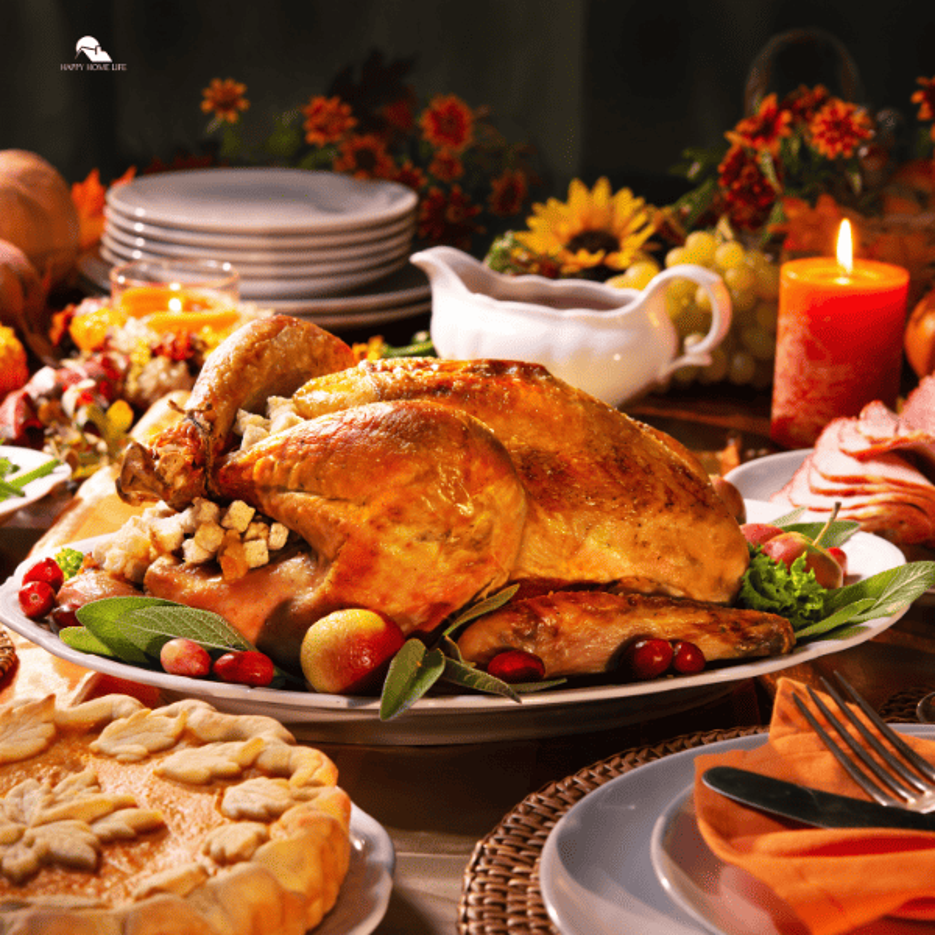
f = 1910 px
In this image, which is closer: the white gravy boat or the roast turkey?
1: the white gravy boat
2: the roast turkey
2: the roast turkey
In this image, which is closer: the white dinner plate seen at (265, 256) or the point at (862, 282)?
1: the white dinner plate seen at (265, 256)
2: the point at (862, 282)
2: the point at (862, 282)
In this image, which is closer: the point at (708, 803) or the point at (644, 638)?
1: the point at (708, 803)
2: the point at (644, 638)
1: the point at (708, 803)
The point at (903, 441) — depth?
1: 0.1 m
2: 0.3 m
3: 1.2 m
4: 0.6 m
3: 1.2 m
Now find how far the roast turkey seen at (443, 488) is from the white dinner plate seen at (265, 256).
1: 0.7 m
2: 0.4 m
1: 0.7 m
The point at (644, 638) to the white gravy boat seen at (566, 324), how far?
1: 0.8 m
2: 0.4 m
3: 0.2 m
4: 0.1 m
2: 0.4 m
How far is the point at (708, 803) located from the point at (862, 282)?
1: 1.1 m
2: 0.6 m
2: 0.6 m
